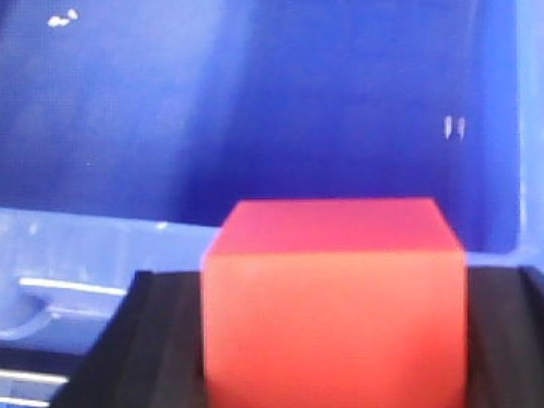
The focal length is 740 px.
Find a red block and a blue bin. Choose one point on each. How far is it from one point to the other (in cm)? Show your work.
Red block: pixel (334, 347), depth ≈ 9.3 cm
Blue bin: pixel (231, 54), depth ≈ 38.6 cm
Offset in the image plane ≈ 8.0 cm
Depth offset = 38.6 - 9.3 = 29.3 cm
Straight-line distance = √(offset in the image plane² + depth offset²) = √(8.0² + 29.3²) = 30.4 cm
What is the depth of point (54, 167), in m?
0.360
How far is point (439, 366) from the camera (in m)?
0.093
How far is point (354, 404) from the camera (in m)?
0.094
